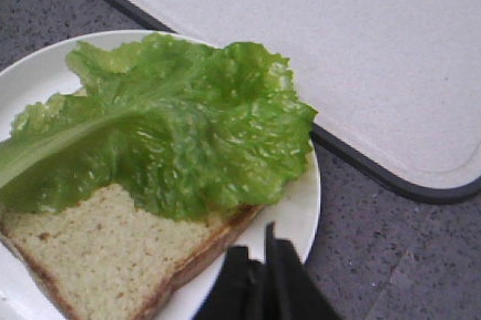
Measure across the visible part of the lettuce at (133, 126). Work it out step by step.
Actual size ≈ 13.9 cm
Endpoints: (12, 129), (312, 123)
Apparent size = √((312 − 12)² + (129 − 123)²) = 300 px
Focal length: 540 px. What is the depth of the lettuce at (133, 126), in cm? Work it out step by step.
Distance from the camera = focal length × actual size / apparent size = 540 × 13.9 / 300 = 25.0 cm
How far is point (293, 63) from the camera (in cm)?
32.8
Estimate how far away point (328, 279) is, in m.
0.266
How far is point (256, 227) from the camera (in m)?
0.268
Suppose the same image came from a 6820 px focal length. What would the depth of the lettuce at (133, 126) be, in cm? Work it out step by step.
Distance from the camera = focal length × actual size / apparent size = 6820 × 13.9 / 300 = 316.0 cm
